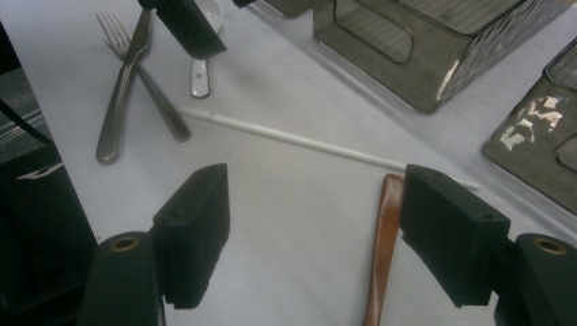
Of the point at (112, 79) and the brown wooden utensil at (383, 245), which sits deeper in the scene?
point at (112, 79)
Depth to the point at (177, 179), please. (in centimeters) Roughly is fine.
23
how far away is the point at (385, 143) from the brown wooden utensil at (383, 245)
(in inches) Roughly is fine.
3
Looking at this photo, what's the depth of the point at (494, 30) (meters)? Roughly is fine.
0.20
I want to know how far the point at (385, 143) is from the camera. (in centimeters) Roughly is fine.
24
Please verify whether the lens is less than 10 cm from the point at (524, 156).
No.
